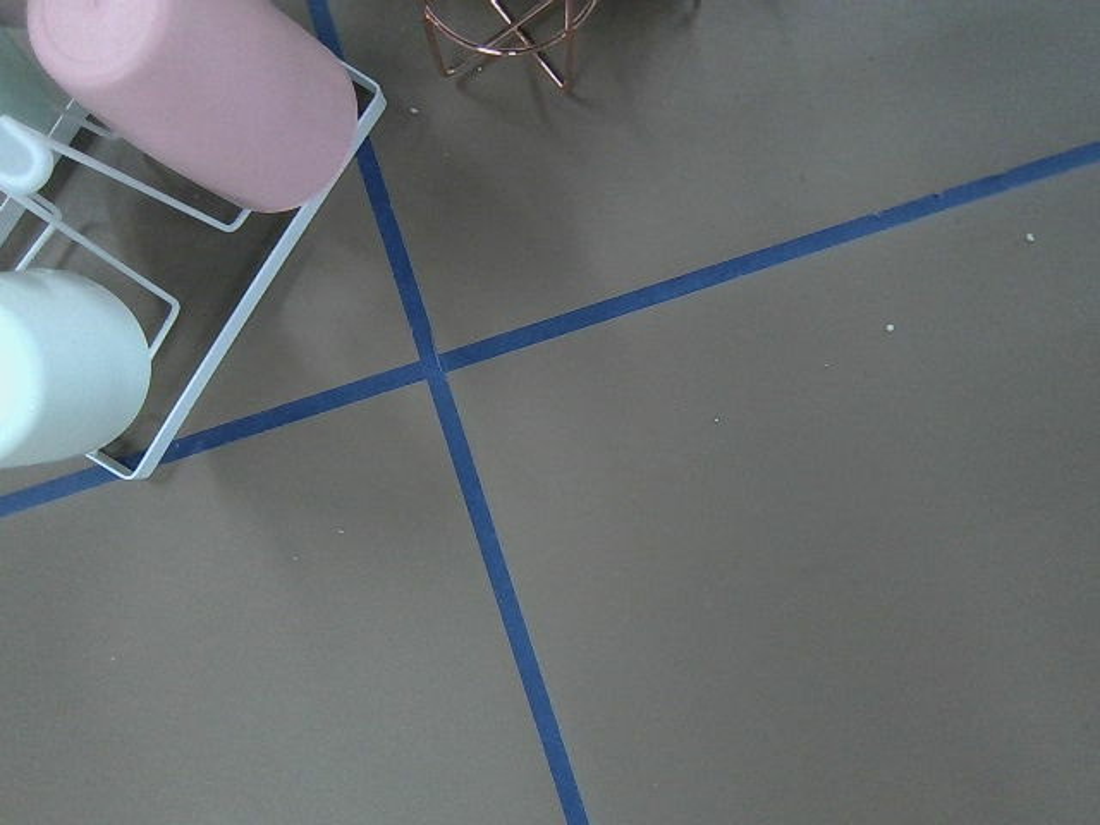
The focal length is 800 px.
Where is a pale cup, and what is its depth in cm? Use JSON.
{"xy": [59, 372], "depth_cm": 27.1}
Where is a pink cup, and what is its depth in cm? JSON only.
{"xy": [189, 93], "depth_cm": 25.7}
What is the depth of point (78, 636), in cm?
39.0
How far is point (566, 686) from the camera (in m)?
0.386
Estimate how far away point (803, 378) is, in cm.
39.3
